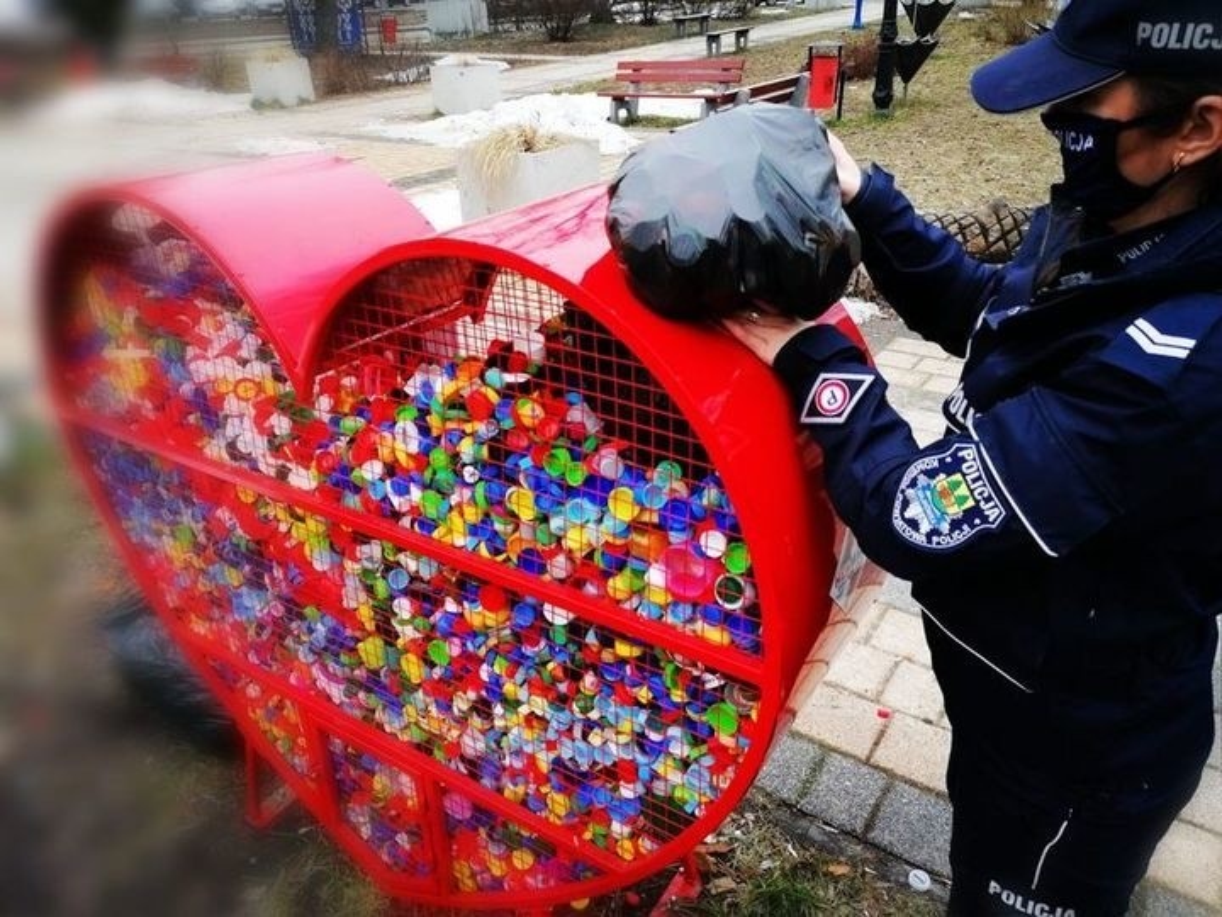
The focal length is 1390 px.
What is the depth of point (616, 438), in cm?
193.6
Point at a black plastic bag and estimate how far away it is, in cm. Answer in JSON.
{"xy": [735, 216], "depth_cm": 172.2}
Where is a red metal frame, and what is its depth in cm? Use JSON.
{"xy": [309, 354], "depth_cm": 211.2}
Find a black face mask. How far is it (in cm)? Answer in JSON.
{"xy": [1097, 165], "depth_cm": 173.6}
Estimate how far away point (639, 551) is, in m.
1.946
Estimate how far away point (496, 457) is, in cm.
204.8
